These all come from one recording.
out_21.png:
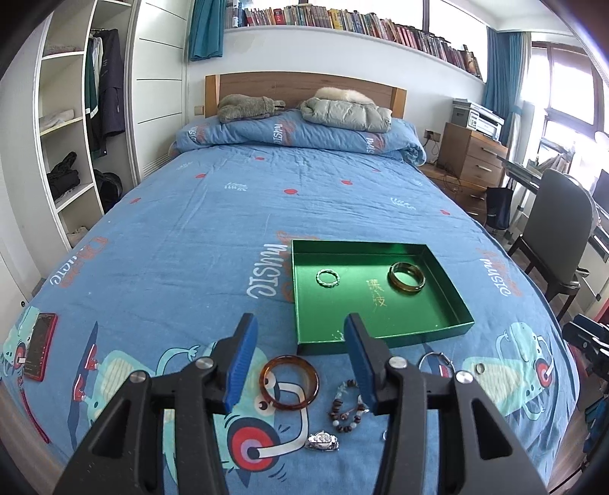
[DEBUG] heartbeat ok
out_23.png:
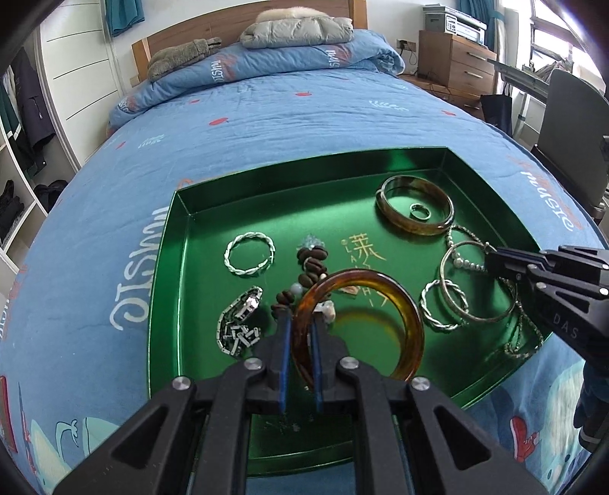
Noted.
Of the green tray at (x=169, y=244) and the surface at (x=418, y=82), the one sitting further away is the surface at (x=418, y=82).
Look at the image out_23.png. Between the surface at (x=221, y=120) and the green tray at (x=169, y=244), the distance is 39.2 cm.
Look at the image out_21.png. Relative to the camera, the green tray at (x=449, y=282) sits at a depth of 38.6 cm.
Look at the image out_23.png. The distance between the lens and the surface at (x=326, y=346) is 8.7 cm.
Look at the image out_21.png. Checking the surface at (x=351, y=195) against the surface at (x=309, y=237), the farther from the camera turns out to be the surface at (x=351, y=195).
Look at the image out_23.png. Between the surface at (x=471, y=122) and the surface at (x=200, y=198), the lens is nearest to the surface at (x=200, y=198).
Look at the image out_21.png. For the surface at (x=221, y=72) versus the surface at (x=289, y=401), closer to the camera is the surface at (x=289, y=401).
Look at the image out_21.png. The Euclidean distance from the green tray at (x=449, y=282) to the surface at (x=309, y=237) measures 31.4 cm.
